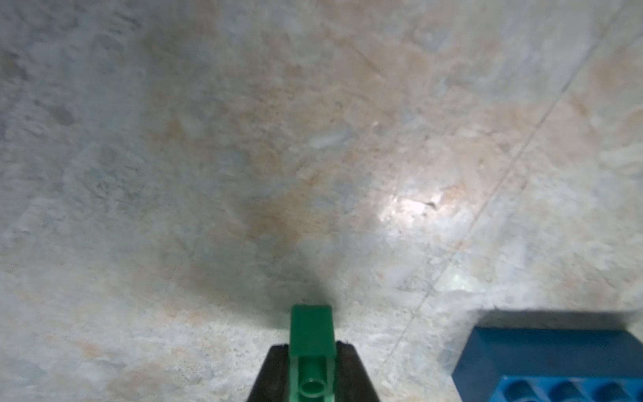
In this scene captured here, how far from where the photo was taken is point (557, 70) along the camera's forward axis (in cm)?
6.7

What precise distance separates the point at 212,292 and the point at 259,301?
17 millimetres

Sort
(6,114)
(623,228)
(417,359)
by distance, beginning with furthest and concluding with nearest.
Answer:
(417,359) > (623,228) > (6,114)

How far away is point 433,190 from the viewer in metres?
0.080

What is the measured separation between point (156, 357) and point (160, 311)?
0.091 ft

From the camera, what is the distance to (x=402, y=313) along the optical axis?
0.334 feet

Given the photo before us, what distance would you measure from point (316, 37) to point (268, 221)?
0.049m

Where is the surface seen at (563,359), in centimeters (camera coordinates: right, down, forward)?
(8.8, 5.4, 9.8)

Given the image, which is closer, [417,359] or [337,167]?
[337,167]

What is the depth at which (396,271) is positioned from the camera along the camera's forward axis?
0.093 m

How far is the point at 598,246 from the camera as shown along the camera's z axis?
0.299 ft

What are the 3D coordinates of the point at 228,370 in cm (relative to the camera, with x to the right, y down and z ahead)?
(-4.1, 7.0, 11.3)

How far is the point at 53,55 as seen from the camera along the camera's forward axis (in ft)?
0.199

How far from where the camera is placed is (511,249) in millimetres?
91

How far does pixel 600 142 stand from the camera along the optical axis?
0.249 feet

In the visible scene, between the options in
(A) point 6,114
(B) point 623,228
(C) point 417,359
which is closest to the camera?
(A) point 6,114

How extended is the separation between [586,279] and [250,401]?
11.9 centimetres

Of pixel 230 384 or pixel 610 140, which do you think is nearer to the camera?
pixel 610 140

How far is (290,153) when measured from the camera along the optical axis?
7.3cm

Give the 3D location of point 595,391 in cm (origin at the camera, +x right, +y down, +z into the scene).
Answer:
(9.7, 6.3, 9.6)

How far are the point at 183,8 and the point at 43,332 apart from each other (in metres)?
0.128

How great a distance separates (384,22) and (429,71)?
16mm
